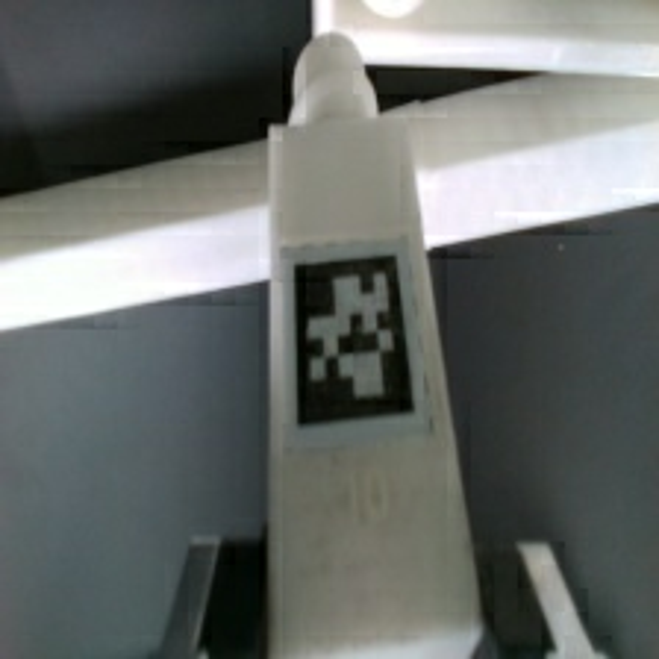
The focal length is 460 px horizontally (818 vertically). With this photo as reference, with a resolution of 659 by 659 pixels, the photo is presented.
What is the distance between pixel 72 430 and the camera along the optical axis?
27.1cm

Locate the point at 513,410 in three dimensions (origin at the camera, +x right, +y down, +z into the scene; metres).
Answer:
(0.100, 0.027, 0.261)

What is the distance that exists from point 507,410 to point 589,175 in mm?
107

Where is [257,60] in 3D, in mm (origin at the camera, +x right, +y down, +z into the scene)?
(-31, -59, 186)

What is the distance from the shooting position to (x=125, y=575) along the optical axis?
1.071 ft

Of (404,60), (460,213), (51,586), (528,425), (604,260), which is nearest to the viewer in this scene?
(404,60)

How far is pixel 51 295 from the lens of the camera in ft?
0.631

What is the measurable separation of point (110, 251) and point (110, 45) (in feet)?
0.150

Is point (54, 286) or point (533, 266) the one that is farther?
point (533, 266)

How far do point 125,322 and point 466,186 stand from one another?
0.564ft

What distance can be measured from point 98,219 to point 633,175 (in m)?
0.205

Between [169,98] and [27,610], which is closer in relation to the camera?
[169,98]

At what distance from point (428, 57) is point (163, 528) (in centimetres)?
24.2

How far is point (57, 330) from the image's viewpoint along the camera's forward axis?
24.2 centimetres

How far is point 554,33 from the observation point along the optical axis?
15.7 centimetres

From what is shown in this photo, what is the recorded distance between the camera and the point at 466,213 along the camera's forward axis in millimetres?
178

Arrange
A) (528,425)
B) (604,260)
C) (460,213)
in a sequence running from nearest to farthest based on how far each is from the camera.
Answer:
(460,213) → (604,260) → (528,425)

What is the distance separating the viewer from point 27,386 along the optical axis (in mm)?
257

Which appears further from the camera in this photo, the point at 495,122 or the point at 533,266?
the point at 533,266

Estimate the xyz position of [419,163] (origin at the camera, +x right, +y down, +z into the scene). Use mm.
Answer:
(32, -34, 176)

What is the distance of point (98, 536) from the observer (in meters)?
0.310

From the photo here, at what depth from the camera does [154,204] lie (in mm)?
186

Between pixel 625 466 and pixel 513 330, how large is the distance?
10.1cm
